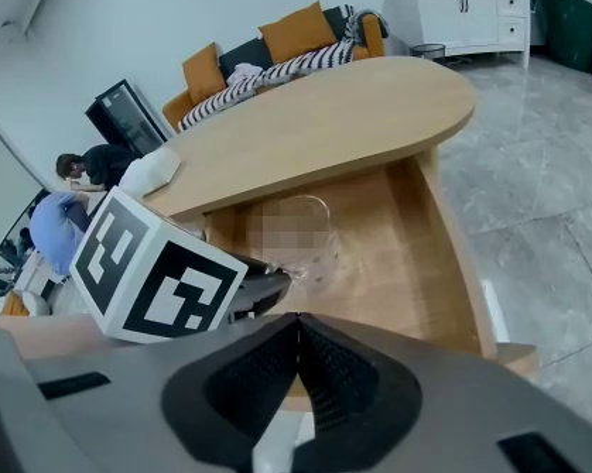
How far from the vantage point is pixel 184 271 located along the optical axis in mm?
107

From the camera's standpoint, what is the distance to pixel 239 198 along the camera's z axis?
0.278 meters

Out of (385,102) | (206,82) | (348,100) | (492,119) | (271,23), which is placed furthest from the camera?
(206,82)

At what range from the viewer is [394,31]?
122.0 cm

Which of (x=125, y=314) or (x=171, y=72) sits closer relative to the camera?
(x=125, y=314)

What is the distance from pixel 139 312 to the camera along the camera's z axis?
0.302 ft

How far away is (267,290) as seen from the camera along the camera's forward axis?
20.4 centimetres

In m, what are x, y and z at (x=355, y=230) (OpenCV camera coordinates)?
(0.086, -0.007, 0.305)

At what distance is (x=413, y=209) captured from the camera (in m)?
0.281

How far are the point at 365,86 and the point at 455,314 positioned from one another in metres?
0.406

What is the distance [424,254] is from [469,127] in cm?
98.4

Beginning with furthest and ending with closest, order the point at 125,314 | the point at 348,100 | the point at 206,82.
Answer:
the point at 206,82, the point at 348,100, the point at 125,314

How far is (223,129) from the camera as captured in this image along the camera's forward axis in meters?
0.485

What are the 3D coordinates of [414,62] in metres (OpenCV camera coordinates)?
(0.266, -0.380, 0.344)

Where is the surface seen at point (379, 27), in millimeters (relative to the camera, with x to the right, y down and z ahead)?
(481, -1187, 839)

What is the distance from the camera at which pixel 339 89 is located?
0.374 meters

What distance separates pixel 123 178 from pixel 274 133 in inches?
13.48

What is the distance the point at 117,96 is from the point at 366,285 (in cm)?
280.8

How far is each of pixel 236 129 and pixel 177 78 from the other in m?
2.085

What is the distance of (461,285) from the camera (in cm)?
18.5

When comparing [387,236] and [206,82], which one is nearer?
[387,236]

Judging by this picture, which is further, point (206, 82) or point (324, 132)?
point (206, 82)

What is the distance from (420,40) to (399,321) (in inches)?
71.16
